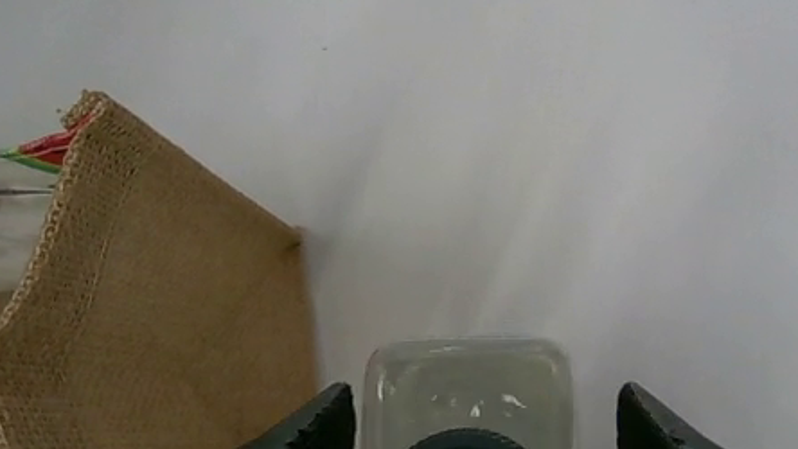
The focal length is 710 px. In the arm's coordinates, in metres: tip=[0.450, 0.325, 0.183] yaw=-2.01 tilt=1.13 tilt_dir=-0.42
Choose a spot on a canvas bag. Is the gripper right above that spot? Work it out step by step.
Canvas bag: pixel (148, 347)
Spot straight below the gripper: (500, 441)
Offset right in the image ~ -0.098 m
Offset up in the image ~ 0.019 m
Image right, in the arm's axes = (cos(yaw), sin(yaw)) = (cos(-2.01), sin(-2.01)) = (-0.425, -0.905)
Image up, in the arm's axes = (-sin(yaw), cos(yaw)) = (0.905, -0.425)
Move = offset right * image right + offset up * image up = -0.098 * (-0.425, -0.905) + 0.019 * (0.905, -0.425) = (0.059, 0.081) m
New position = tip + move = (0.450, 0.325) + (0.059, 0.081) = (0.509, 0.406) m
Length of the move = sqrt(0.059**2 + 0.081**2) = 0.100 m
Lined up (within 0.02 m)? 0.100 >= 0.02, so no
